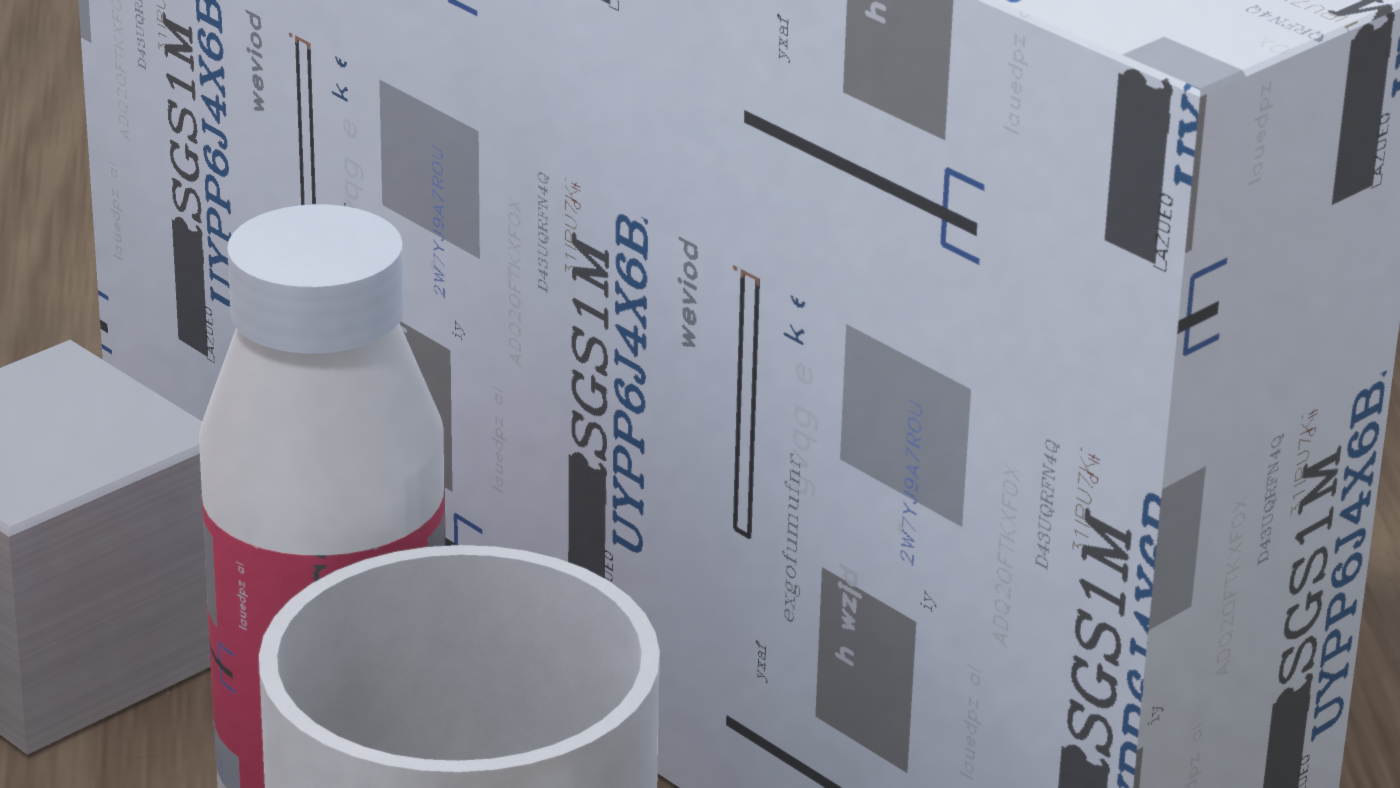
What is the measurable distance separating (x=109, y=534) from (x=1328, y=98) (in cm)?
26.1

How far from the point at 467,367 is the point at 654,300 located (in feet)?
0.210

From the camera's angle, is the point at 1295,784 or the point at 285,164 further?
the point at 285,164

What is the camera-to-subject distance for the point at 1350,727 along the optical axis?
0.755m

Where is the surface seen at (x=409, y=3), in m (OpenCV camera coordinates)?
(-0.054, -0.072, 0.710)

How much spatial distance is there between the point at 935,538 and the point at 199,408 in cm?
22.4

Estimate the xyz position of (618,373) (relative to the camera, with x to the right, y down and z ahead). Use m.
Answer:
(-0.015, -0.004, 0.700)

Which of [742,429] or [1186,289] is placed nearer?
[1186,289]

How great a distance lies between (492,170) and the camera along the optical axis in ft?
2.323

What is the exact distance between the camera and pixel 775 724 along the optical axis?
701mm

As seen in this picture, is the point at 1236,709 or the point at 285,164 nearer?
the point at 1236,709

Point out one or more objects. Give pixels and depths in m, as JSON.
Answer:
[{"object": "bottle", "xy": [307, 441], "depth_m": 0.658}]

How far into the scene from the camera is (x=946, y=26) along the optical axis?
60.4 centimetres

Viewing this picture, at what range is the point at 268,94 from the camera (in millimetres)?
755

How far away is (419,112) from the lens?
2.359 feet

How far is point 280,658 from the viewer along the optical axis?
0.638 m

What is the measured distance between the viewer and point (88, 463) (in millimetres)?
732

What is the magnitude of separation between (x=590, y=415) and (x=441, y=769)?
12.0 centimetres
